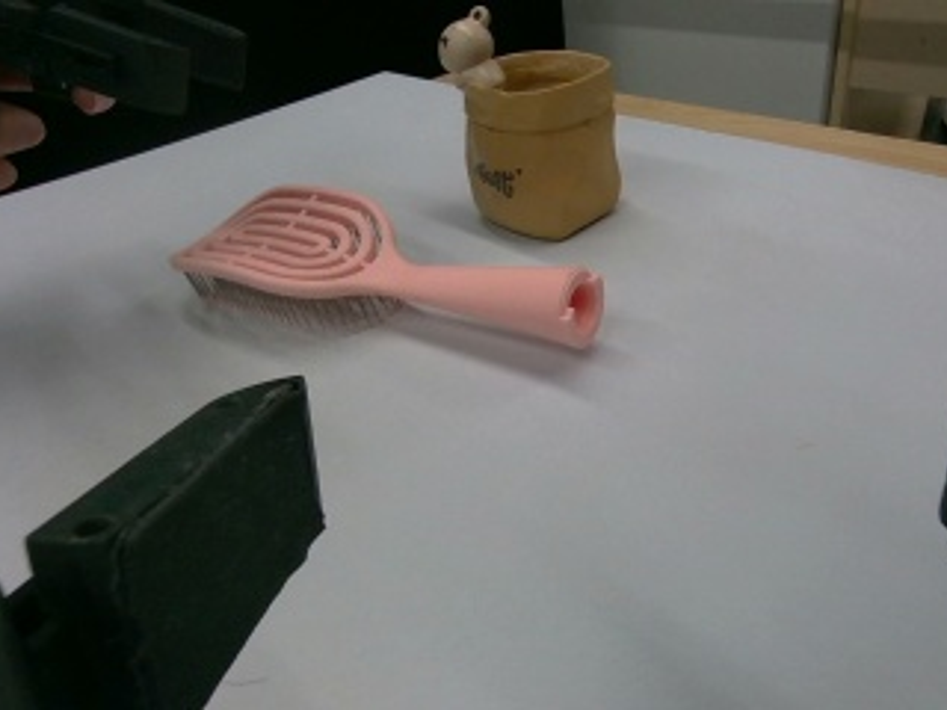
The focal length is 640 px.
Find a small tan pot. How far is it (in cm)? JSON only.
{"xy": [543, 164], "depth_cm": 31.0}
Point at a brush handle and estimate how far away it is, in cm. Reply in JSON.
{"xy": [543, 303], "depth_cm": 23.7}
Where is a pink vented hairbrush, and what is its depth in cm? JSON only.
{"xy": [303, 261], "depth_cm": 28.7}
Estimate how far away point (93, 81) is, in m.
0.221
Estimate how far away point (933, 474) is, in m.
0.194
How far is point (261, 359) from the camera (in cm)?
28.2
